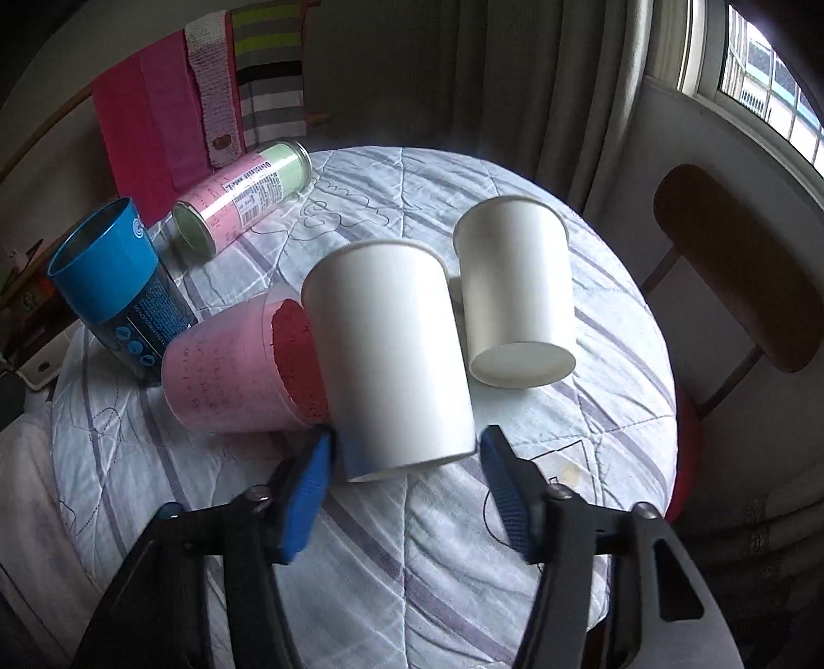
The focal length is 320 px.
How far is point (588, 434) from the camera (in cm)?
14.4
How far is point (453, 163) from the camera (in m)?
0.325
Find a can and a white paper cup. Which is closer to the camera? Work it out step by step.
Can: pixel (221, 207), depth ≈ 20.4 cm
White paper cup: pixel (376, 300), depth ≈ 10.9 cm
Compare the depths: 10.9 < 20.4
Closer: white paper cup
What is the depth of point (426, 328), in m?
0.111
